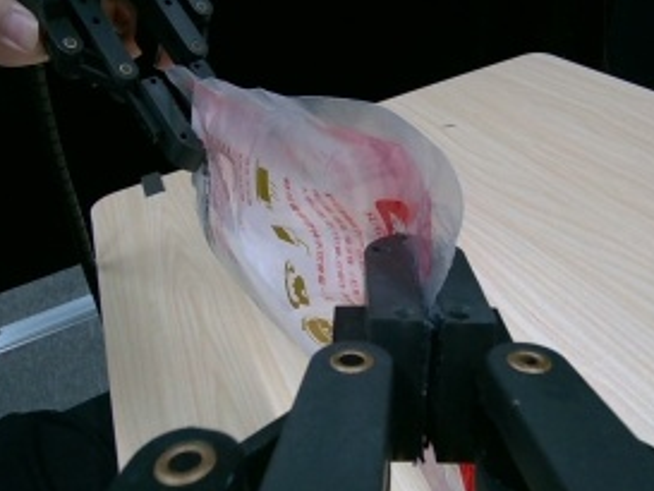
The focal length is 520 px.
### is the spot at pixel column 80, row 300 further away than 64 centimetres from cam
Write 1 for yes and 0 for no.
1

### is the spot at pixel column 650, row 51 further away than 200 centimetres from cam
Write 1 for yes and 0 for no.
0

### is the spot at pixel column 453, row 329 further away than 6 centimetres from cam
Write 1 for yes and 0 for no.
1

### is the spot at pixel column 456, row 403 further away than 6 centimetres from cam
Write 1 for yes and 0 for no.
1

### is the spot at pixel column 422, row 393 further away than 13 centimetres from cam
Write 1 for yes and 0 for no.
0

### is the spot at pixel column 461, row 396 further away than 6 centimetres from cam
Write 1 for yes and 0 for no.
1

